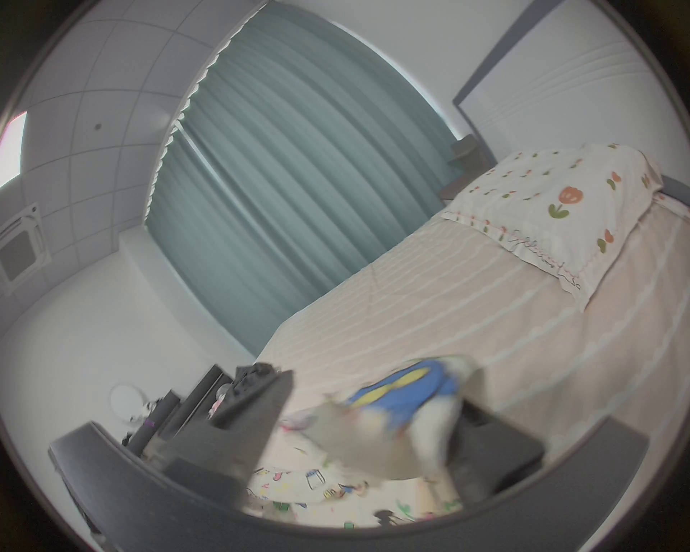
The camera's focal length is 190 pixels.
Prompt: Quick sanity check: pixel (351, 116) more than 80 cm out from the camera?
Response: yes

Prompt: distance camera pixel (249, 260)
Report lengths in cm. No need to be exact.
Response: 174 cm

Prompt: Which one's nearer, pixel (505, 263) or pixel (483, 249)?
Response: pixel (505, 263)

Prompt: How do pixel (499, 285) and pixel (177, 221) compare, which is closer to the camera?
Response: pixel (499, 285)

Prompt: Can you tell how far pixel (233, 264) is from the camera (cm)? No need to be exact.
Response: 182 cm

